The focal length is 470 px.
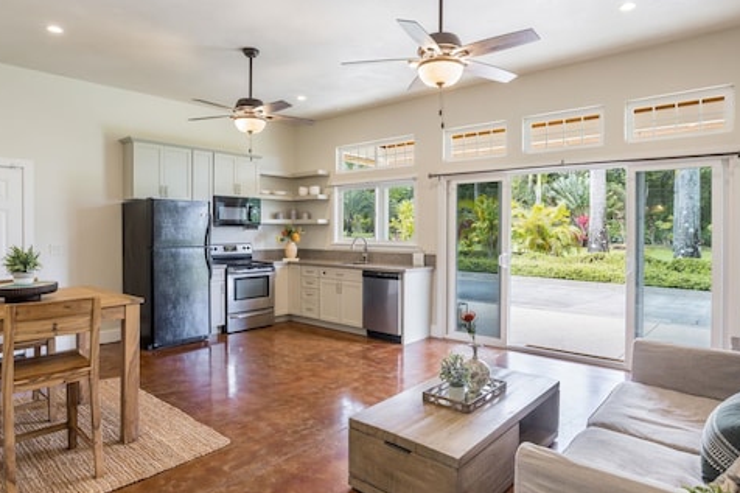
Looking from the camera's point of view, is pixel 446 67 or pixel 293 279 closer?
pixel 446 67

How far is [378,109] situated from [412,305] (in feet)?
8.96

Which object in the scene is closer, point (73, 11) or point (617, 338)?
point (73, 11)

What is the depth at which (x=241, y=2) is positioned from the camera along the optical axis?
11.1 feet

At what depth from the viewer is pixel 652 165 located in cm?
425

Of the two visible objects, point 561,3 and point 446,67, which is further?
point 561,3

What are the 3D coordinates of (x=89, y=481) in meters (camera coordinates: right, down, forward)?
(-1.50, 1.25, 2.56)

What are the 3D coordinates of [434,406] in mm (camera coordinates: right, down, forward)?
(347, 857, 2544)

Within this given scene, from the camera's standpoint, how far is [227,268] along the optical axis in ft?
20.0

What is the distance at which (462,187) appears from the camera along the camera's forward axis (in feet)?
18.6

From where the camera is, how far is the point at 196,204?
562cm

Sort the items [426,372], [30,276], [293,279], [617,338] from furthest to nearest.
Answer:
[293,279], [617,338], [426,372], [30,276]

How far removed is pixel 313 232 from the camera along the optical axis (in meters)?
7.34

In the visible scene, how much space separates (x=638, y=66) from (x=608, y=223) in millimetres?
1759

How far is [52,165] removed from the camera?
5109 mm

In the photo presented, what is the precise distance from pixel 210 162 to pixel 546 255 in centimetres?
583

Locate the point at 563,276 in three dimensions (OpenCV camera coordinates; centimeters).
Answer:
(354, 53, 854)

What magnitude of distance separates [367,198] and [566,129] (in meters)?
2.87

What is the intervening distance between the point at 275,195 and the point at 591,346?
4652 millimetres

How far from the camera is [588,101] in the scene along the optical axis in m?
4.59

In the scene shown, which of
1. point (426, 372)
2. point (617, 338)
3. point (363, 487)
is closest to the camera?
point (363, 487)

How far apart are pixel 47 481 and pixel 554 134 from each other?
5019 millimetres

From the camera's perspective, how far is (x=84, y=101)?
5295mm
